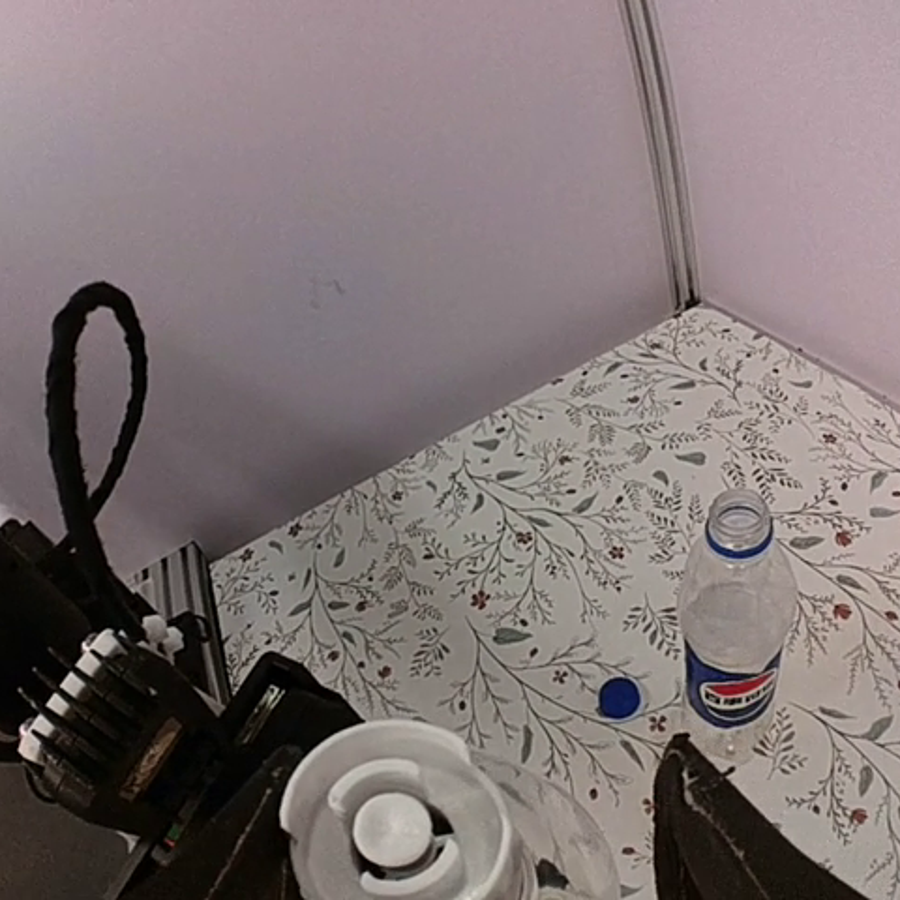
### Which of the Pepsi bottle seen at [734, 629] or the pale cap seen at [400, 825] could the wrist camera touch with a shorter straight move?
the pale cap

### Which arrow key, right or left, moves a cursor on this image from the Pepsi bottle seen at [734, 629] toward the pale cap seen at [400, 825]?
left

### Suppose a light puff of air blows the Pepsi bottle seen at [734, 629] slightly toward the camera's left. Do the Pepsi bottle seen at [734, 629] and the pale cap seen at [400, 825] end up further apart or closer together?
closer together

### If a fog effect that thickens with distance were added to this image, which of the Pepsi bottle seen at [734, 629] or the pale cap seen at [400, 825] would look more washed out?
the Pepsi bottle

